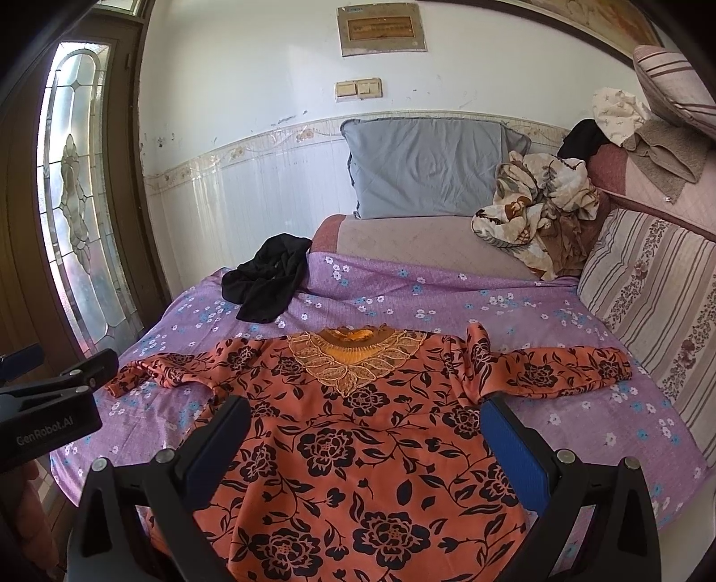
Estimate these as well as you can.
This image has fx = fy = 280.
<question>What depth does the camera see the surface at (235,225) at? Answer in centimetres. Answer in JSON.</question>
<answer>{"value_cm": 106.1}</answer>
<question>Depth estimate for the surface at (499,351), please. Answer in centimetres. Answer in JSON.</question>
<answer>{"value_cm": 50.5}</answer>
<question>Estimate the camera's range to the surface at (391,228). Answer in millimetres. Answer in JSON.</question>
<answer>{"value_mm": 805}</answer>
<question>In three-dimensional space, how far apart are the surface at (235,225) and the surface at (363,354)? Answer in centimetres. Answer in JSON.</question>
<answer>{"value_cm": 89.5}</answer>
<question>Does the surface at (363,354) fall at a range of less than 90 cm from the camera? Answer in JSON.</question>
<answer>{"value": true}</answer>
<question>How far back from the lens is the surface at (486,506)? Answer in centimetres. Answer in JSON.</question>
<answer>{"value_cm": 23.2}</answer>
